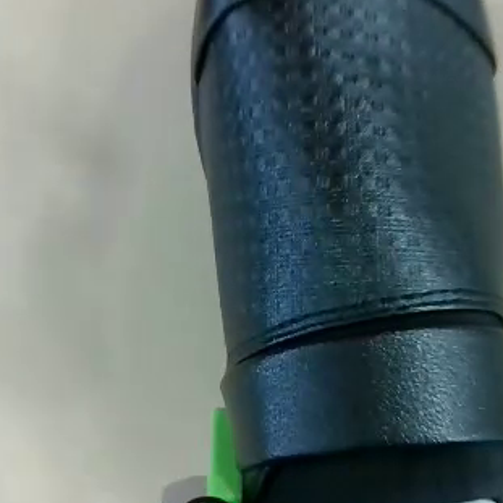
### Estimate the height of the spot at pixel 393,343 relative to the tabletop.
Its height is 119 millimetres.

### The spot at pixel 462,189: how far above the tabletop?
Its height is 95 millimetres.

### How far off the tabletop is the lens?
It's 211 millimetres up.

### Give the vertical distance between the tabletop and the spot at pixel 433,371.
It's 120 millimetres up.

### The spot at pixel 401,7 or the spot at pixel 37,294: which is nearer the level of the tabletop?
It's the spot at pixel 37,294.

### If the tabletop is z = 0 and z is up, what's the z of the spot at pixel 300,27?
Its height is 92 millimetres.

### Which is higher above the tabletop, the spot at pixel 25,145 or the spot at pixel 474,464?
It's the spot at pixel 474,464.

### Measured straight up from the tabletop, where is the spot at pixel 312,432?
It's 125 millimetres up.

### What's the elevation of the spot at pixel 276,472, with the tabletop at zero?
It's 124 millimetres up.

